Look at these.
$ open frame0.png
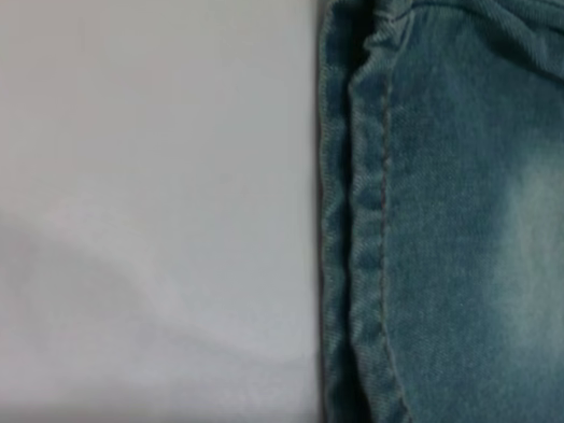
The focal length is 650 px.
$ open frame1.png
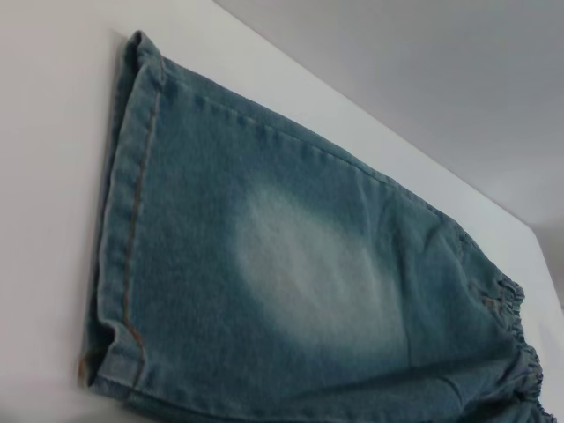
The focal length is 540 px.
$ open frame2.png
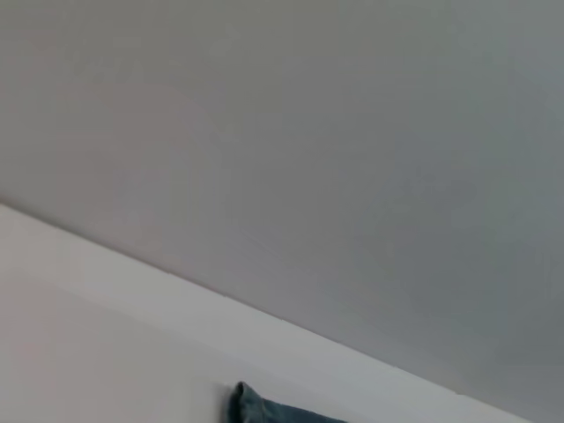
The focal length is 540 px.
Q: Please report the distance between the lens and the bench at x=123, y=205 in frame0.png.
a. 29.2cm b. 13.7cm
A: b
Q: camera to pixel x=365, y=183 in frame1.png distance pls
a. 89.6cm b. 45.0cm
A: b
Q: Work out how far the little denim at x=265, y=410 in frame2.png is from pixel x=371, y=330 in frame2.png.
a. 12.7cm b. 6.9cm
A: a
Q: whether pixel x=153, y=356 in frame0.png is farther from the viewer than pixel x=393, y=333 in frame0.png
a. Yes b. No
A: b
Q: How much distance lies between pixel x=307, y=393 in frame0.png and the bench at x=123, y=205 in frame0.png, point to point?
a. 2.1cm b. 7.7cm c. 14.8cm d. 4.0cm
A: b
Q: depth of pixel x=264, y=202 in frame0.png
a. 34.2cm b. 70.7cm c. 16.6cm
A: c
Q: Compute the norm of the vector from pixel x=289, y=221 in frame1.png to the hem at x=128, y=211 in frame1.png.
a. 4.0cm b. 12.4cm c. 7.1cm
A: b
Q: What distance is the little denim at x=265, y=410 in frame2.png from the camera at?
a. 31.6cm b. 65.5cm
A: a
